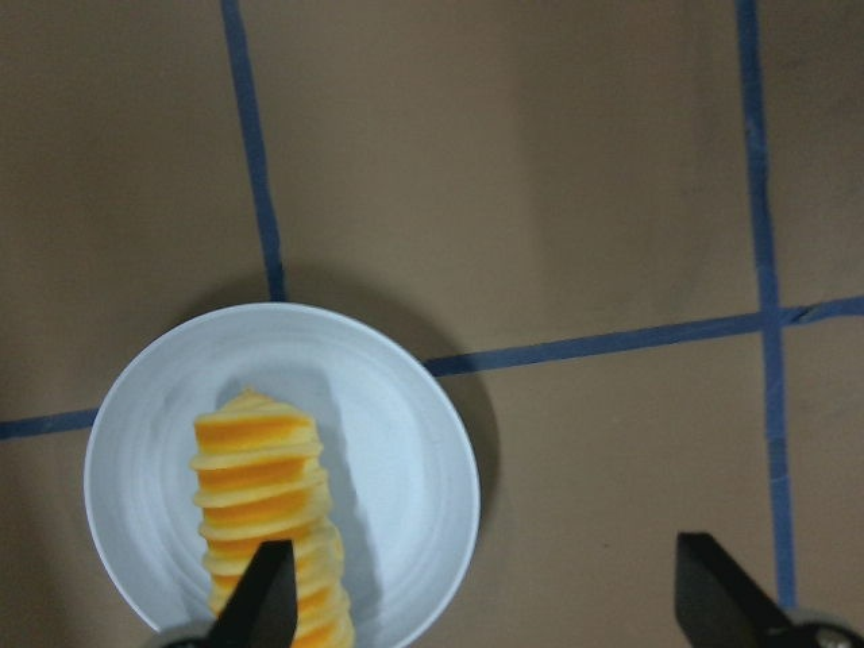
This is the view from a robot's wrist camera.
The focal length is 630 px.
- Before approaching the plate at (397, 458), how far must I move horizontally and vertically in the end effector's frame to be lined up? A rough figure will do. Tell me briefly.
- You'd move 3 cm left and 3 cm down.
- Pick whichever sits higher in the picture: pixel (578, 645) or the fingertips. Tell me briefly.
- In the picture, the fingertips appear higher than pixel (578, 645).
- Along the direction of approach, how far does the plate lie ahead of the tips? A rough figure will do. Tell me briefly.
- Still 17 cm.
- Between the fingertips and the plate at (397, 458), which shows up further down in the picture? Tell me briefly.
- The fingertips are further down in the picture.
